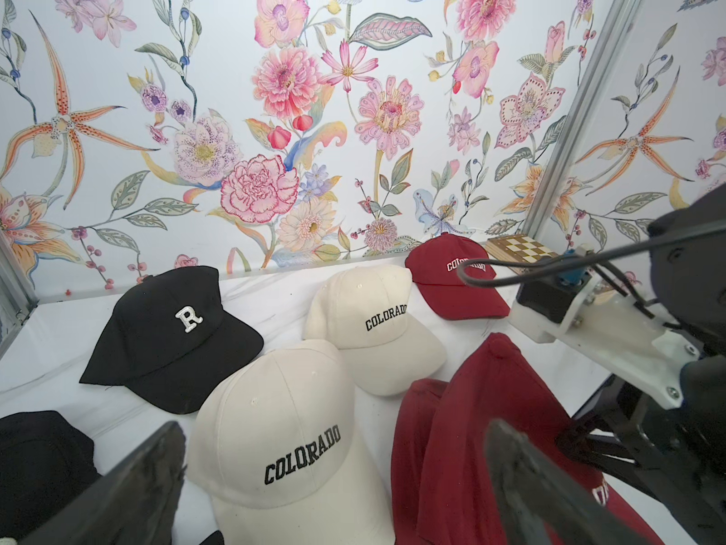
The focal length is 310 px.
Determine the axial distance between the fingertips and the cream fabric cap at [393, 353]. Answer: approximately 29.8 cm
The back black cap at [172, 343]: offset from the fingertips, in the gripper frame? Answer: 22.9 cm left, 19.7 cm down, 27.4 cm forward
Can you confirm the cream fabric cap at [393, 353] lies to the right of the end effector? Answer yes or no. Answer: yes
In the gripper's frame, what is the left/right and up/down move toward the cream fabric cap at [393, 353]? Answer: 8.7 cm right, 23.5 cm down
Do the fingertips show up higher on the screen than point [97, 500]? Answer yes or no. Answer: yes
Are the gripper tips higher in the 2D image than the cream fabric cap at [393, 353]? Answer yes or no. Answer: no
